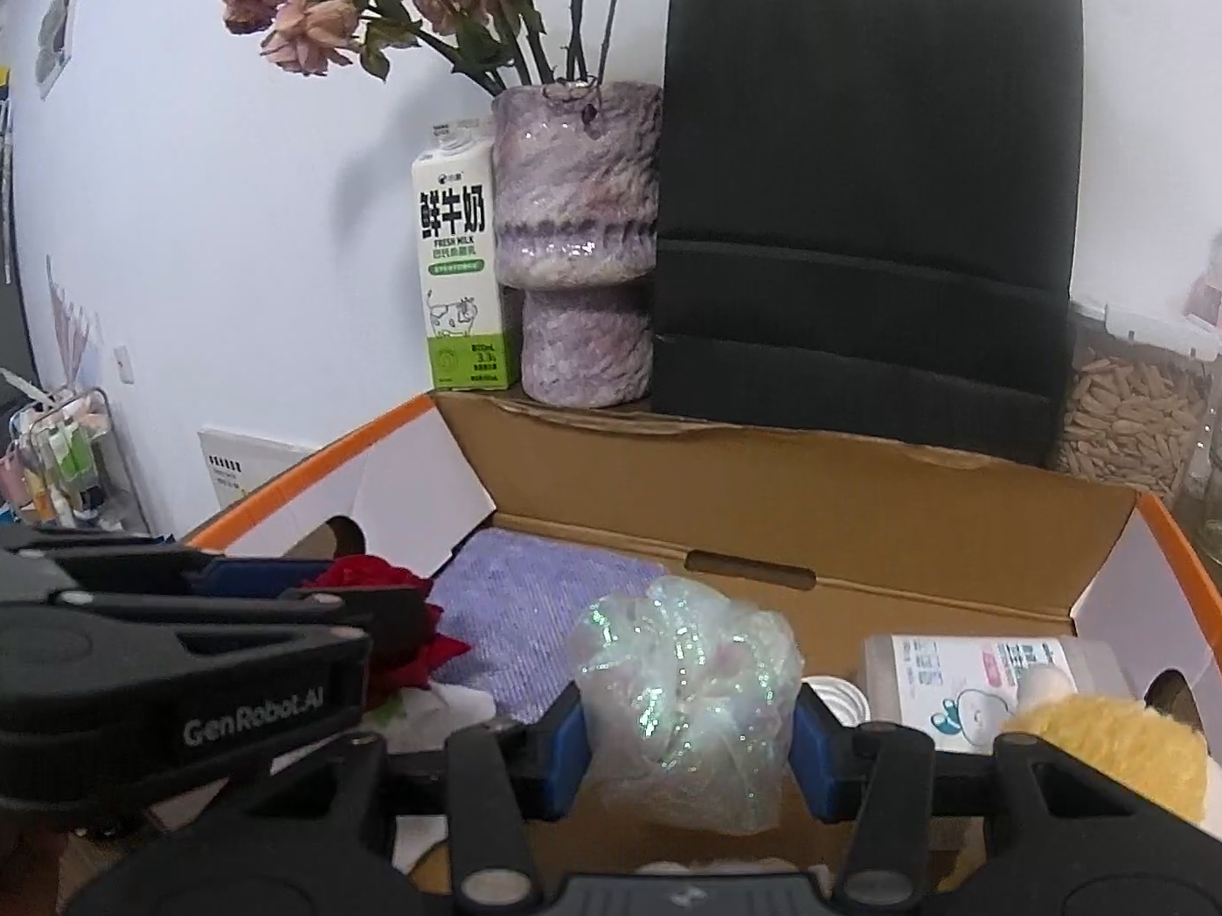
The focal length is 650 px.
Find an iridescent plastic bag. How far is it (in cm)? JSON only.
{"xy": [686, 675], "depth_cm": 12.4}
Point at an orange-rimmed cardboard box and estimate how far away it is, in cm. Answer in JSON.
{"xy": [856, 537], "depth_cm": 27.0}
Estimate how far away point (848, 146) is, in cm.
31.7
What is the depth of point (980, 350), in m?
0.343
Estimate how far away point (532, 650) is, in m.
0.239
